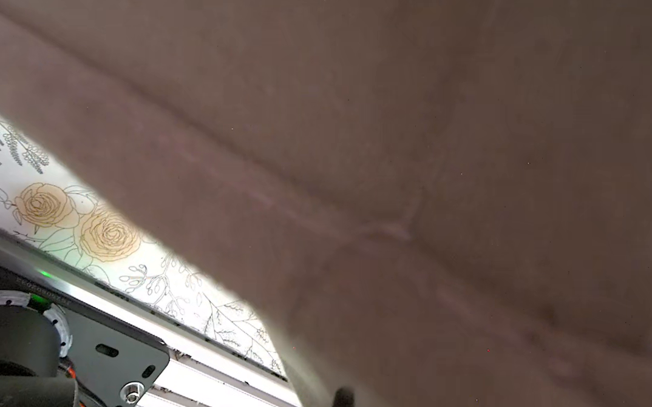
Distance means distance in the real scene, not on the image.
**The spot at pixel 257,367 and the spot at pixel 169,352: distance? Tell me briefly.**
7.9 centimetres

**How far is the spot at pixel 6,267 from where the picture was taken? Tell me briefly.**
27.7 centimetres, roughly.

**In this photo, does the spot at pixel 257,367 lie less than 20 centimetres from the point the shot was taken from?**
no

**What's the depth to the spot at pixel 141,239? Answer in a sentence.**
The depth is 30.2 centimetres.

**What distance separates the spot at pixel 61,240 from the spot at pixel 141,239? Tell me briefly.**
About 4.6 centimetres apart.

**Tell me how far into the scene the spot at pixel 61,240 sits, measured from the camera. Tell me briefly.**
Close to 28.3 centimetres.

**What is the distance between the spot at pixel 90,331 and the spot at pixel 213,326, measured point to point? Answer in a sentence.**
I get 8.4 centimetres.

